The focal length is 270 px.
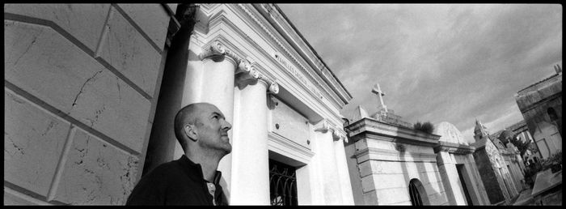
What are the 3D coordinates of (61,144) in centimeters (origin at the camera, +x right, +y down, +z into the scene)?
(-149, 27, 180)

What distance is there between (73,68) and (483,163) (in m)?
15.8

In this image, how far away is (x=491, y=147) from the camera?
13836 mm

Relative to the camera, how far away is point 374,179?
7438 mm

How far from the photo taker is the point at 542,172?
346 inches

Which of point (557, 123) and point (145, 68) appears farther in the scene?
point (557, 123)

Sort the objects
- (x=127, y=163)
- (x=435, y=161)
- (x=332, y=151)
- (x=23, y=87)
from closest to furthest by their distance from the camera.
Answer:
(x=23, y=87) → (x=127, y=163) → (x=332, y=151) → (x=435, y=161)

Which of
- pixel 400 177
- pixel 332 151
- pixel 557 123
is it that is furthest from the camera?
pixel 557 123

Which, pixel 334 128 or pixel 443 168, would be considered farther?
pixel 443 168

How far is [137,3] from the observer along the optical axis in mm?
2729

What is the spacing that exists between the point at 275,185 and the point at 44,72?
13.9 feet

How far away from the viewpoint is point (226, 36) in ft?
14.0

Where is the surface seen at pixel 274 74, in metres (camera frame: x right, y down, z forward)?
(-0.17, -0.58, 5.28)

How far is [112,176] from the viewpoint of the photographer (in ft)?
6.95

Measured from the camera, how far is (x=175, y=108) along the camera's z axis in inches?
148

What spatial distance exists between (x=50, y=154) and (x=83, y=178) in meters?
0.28

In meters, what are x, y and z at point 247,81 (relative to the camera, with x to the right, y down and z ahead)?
(-0.63, -0.40, 4.71)

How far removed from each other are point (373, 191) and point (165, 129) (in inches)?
231

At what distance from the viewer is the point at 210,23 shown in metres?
4.41

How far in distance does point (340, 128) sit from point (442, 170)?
5.99 meters

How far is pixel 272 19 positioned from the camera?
17.7 ft

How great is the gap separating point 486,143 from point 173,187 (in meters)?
16.1

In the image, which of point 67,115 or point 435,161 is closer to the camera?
point 67,115
